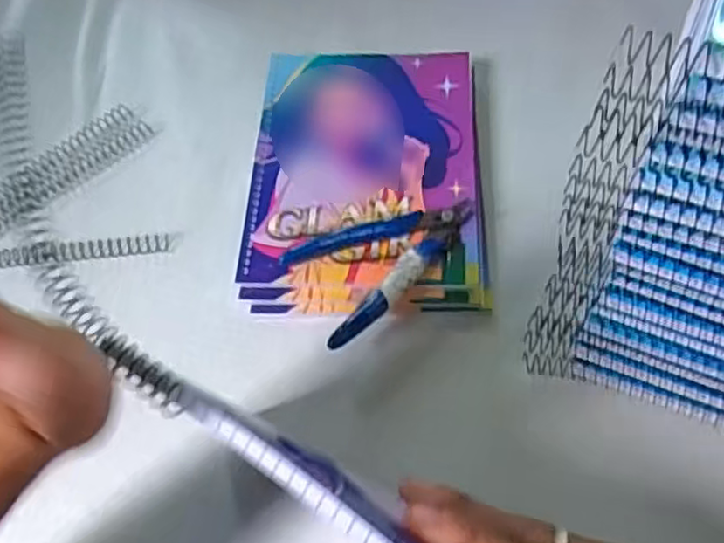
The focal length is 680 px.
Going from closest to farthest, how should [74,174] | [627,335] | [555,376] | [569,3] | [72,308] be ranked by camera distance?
1. [72,308]
2. [627,335]
3. [555,376]
4. [74,174]
5. [569,3]

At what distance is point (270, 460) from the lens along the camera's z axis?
22.4 centimetres

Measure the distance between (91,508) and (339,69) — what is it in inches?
13.07

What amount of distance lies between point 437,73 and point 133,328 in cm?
27.3

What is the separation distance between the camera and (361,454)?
37.4 cm

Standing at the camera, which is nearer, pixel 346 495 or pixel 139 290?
pixel 346 495

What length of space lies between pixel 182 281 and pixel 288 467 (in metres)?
0.23

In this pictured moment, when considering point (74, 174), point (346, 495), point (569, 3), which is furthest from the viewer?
point (569, 3)

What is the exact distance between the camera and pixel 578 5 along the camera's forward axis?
1.794 ft

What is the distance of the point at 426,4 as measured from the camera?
588 millimetres

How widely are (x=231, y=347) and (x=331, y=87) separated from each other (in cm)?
20.5

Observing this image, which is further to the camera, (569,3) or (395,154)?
(569,3)

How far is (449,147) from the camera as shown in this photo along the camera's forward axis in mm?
452

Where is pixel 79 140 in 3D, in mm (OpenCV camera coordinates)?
(-204, -95, 493)

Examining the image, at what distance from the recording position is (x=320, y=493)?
0.716ft

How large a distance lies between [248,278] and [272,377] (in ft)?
0.20

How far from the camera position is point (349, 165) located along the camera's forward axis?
46.2cm

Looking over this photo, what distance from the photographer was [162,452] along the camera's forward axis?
14.99 inches

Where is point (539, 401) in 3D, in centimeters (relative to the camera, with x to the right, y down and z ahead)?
(9.9, 7.2, 37.6)

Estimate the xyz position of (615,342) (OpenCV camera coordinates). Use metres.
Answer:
(0.130, 0.037, 0.347)

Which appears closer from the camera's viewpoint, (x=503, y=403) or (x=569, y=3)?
(x=503, y=403)

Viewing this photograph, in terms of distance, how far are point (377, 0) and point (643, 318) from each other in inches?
15.28

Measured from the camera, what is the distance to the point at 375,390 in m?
0.39
